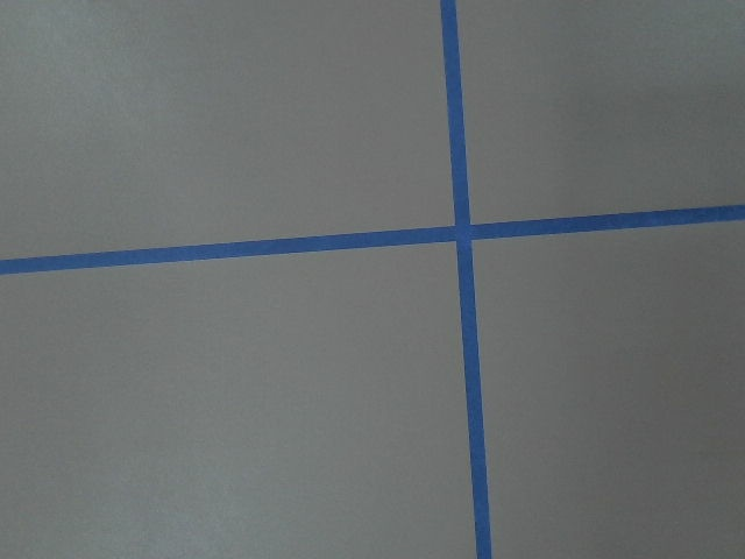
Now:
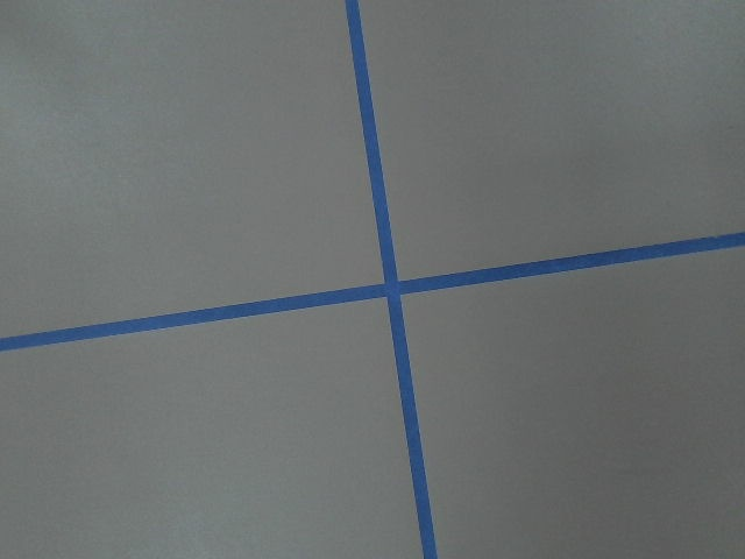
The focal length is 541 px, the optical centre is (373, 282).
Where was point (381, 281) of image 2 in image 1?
[450, 223]
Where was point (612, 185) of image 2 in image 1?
[726, 131]
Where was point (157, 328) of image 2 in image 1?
[193, 259]
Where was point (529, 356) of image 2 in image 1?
[611, 319]
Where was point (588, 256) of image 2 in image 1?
[690, 211]
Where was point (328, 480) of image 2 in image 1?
[376, 438]
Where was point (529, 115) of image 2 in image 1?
[638, 42]
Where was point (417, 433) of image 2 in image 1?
[478, 395]
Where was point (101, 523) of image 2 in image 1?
[123, 468]
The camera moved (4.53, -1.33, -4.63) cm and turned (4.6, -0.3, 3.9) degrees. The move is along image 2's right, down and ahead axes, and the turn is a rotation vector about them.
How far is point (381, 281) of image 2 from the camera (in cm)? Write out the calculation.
Same point in image 1: (450, 223)
Lens distortion: small
Without the rotation = (450, 223) rotated by (-4.6, 0.3, -3.9) degrees = (450, 261)
Disparity in x = 450 − 381 = 69 px
Pixels from centre = 450 − 373 = 77 px
Depth = (focal length × move right − pixels from centre × move ahead) ÷ disparity = (541 × 4.53 − 77 × (-4.63)) ÷ 69 = (2450.73 − (-356.51)) ÷ 69 = 2807.24 ÷ 69 = 40.7 cm
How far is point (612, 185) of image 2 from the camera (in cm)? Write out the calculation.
Same point in image 1: (726, 131)
Lens distortion: small
Without the rotation = (726, 131) rotated by (-4.6, 0.3, -3.9) degrees = (713, 153)
Disparity in x = 713 − 612 = 101 px
Pixels from centre = 713 − 373 = 340 px
Depth = (focal length × move right − pixels from centre × move ahead) ÷ disparity = (541 × 4.53 − 340 × (-4.63)) ÷ 101 = (2450.73 − (-1574.2)) ÷ 101 = 4024.93 ÷ 101 = 39.9 cm
